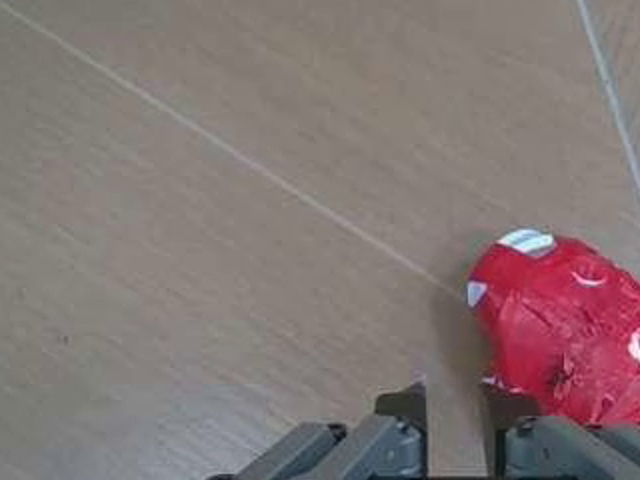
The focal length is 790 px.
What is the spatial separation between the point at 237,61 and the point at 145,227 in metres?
0.075

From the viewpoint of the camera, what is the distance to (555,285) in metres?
0.251

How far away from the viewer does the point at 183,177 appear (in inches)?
11.88

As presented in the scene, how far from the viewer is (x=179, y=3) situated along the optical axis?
32.3 cm

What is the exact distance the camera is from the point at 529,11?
1.050 ft

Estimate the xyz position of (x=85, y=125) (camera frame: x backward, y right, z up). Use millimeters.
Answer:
(-308, -88, 44)

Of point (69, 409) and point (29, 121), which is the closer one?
point (69, 409)

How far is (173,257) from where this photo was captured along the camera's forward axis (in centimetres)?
29.3

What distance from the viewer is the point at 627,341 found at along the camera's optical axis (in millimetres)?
245

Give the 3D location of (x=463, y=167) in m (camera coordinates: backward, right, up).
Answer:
(-0.301, 0.056, 0.028)

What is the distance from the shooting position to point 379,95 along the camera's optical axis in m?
0.310

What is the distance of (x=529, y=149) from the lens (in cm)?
30.3

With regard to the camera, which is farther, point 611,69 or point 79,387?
point 611,69

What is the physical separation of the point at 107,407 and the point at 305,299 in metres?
0.077

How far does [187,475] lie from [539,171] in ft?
0.559

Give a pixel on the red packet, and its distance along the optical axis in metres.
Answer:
(591, 339), 0.245 metres

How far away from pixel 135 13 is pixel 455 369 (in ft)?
0.618
